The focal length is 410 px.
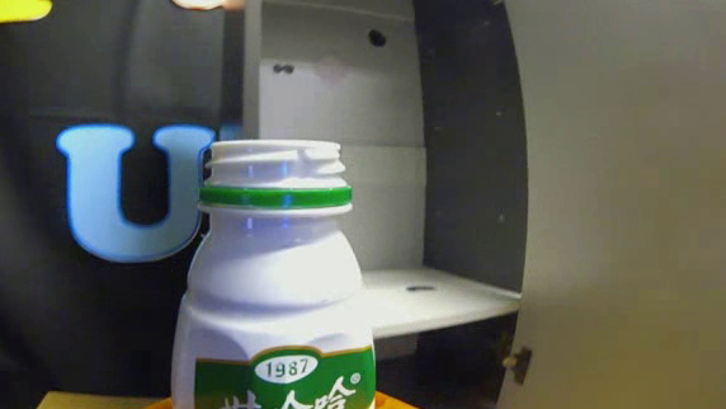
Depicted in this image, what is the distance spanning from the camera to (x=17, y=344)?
0.56 metres

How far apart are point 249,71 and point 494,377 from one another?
0.56 m

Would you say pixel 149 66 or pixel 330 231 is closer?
pixel 330 231

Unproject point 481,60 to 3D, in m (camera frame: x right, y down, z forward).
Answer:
(0.197, -0.251, 0.587)

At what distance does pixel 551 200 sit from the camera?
47.8 cm

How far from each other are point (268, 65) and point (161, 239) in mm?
433

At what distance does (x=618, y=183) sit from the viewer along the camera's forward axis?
38.2 cm

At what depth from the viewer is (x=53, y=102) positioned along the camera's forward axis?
0.61 meters

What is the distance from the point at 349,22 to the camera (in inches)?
27.87

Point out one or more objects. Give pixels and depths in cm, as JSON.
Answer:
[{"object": "yogurt drink bottle", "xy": [274, 351], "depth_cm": 7.8}]

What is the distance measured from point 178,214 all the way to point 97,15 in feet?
1.77

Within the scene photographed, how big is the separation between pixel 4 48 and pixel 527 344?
3.707ft

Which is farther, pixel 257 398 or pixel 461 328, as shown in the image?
pixel 461 328

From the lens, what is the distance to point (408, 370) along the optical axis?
684 mm

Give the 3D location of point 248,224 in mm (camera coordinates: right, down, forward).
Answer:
(-25, 5, 86)

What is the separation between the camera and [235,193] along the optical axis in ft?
0.27

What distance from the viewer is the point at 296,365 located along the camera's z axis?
7.9cm

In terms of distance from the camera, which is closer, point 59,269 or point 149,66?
point 59,269
